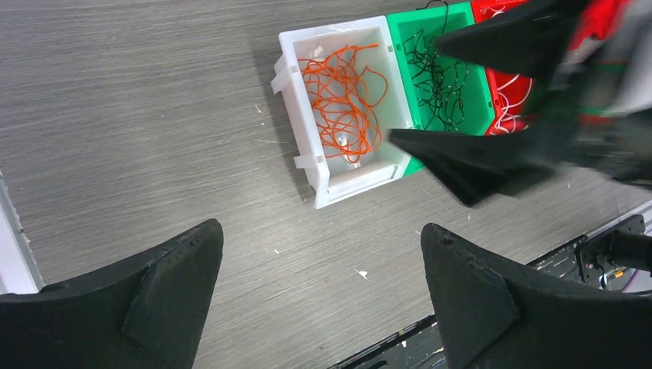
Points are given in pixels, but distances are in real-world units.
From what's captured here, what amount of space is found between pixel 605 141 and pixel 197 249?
7.68 inches

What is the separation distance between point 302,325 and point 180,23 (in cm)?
36.9

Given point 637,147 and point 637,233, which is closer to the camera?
point 637,147

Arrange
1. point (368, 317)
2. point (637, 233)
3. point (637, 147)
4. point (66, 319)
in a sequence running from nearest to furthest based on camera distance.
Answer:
point (66, 319) < point (637, 147) < point (368, 317) < point (637, 233)

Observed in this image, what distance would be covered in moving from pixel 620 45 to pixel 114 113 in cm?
38.7

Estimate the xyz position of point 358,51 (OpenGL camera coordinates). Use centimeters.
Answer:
(3.8, 15.5, -38.0)

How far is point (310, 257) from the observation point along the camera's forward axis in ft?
1.338

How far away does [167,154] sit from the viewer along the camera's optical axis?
1.135 ft

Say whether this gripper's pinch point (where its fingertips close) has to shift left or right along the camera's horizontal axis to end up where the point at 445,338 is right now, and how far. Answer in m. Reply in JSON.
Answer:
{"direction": "right", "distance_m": 0.046}

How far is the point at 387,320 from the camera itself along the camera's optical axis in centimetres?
45.2

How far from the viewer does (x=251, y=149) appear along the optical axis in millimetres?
378

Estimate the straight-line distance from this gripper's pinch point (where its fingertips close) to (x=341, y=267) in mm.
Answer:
288

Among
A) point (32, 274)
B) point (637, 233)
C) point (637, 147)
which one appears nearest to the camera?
point (637, 147)

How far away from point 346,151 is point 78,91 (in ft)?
0.932

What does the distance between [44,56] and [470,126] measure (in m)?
0.460

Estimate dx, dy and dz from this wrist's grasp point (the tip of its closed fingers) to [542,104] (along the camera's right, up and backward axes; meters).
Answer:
(0.133, 0.067, -0.048)

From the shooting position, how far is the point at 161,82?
0.342m

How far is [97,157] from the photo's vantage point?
0.323m

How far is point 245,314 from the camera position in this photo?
1.250 ft

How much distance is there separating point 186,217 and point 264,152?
0.110 meters

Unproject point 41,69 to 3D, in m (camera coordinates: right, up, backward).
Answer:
(-0.263, 0.109, -0.305)

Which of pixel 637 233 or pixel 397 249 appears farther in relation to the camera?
pixel 637 233

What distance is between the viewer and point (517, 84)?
45.0cm

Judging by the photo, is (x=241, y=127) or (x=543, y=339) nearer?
(x=543, y=339)

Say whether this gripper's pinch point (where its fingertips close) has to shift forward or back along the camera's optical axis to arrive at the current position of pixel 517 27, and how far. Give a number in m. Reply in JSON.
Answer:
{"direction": "forward", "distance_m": 0.061}

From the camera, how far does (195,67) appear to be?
35.3 cm

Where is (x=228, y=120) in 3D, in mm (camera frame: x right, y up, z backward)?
(-107, 74, -368)
